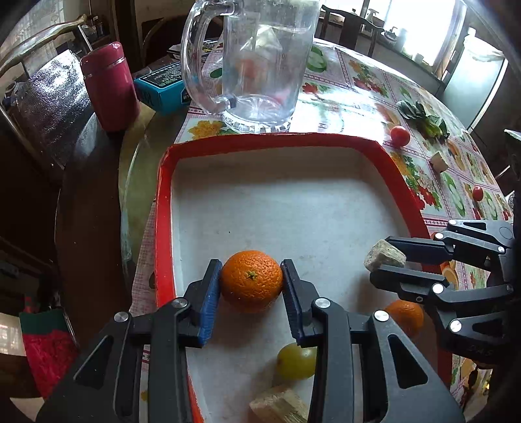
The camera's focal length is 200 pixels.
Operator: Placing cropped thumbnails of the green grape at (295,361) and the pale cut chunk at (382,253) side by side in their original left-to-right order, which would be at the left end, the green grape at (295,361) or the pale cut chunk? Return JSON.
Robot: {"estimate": "the green grape"}
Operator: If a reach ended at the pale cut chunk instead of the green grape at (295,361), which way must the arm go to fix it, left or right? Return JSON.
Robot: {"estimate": "left"}
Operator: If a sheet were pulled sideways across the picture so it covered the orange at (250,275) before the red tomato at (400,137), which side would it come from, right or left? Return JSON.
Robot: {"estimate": "left"}
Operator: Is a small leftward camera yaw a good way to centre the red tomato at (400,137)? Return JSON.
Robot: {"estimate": "no"}
